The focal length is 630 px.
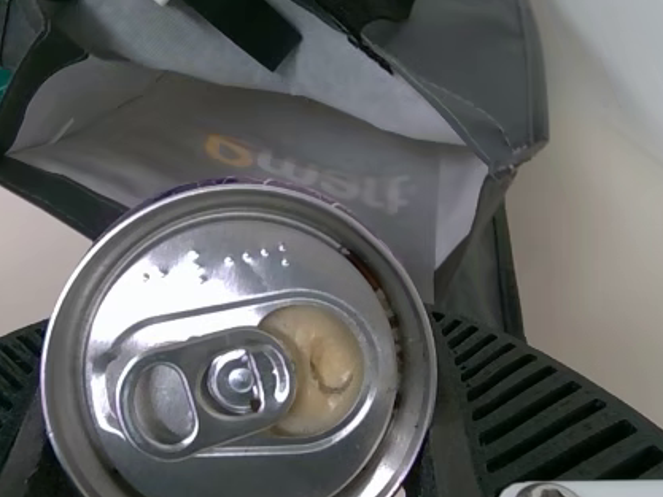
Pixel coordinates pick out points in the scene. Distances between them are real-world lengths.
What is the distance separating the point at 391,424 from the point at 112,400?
0.040 meters

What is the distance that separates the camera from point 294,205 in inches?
3.52

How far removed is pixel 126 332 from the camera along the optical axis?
8.6 cm

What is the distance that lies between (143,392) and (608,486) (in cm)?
5.9

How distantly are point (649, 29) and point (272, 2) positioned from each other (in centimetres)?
30.5

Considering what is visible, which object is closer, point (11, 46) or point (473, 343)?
point (473, 343)

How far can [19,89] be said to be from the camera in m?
0.255

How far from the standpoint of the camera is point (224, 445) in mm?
86

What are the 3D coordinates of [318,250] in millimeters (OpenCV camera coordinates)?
(-2, 0, 89)

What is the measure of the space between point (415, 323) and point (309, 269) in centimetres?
1.8

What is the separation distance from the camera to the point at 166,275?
3.45 inches

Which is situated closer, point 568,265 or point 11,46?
point 11,46

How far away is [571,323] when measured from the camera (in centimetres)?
42.3

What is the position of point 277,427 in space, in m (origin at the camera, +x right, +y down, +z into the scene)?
(-0.008, 0.026, 0.087)

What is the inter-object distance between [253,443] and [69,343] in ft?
0.097

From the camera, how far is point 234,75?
30.7 cm

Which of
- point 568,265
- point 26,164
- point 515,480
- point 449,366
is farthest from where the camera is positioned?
point 568,265

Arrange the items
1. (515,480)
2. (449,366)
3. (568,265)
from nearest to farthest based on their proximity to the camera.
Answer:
(515,480), (449,366), (568,265)

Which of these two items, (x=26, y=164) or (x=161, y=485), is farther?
(x=26, y=164)

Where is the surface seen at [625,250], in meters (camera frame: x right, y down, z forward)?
(0.209, 0.002, 0.456)

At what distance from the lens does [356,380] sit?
0.290 feet

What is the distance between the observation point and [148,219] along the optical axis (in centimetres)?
8.7

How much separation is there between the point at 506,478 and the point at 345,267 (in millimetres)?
34
